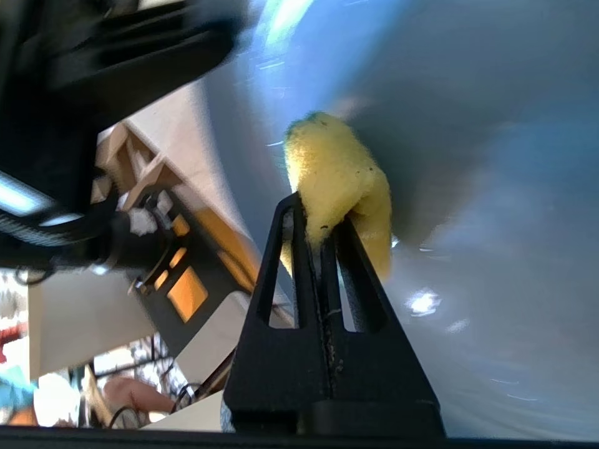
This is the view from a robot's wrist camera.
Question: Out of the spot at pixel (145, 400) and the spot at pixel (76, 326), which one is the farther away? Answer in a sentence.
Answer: Between the spot at pixel (145, 400) and the spot at pixel (76, 326), the more distant from the lens is the spot at pixel (145, 400).

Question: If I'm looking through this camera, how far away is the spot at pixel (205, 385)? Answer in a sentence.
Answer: Measured from the camera, the spot at pixel (205, 385) is 48.6 centimetres away.

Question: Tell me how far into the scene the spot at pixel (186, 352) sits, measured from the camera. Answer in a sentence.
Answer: As far as I can tell, the spot at pixel (186, 352) is 50.2 centimetres from the camera.

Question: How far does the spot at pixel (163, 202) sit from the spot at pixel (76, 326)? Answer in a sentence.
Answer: Measured in 3D, the distance from the spot at pixel (76, 326) to the spot at pixel (163, 202) is 121.9 centimetres.

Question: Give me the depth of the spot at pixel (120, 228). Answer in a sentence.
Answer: As far as I can tell, the spot at pixel (120, 228) is 48.1 centimetres from the camera.

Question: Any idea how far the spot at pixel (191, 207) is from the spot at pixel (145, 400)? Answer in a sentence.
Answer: A string stretched from the spot at pixel (191, 207) to the spot at pixel (145, 400) would measure 152.1 centimetres.

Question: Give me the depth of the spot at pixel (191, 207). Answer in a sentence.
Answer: The distance from the camera to the spot at pixel (191, 207) comes out to 54.1 centimetres.

